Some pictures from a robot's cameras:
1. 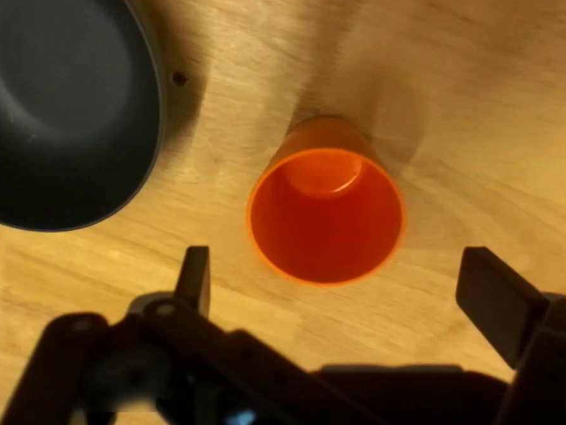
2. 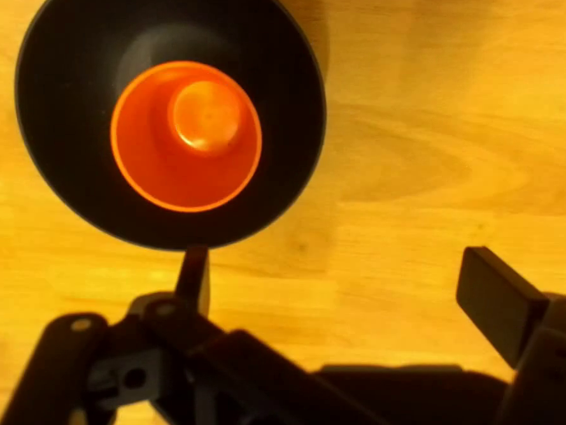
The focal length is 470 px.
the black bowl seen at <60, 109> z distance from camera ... 11 inches
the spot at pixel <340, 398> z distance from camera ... 3 inches
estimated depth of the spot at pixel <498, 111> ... 13 inches
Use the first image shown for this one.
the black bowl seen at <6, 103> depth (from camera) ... 12 inches
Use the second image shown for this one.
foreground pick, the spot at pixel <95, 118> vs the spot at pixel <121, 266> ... the spot at pixel <95, 118>
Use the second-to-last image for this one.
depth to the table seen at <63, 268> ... 14 inches
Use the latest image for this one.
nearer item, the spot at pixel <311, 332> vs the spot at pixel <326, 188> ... the spot at pixel <326, 188>
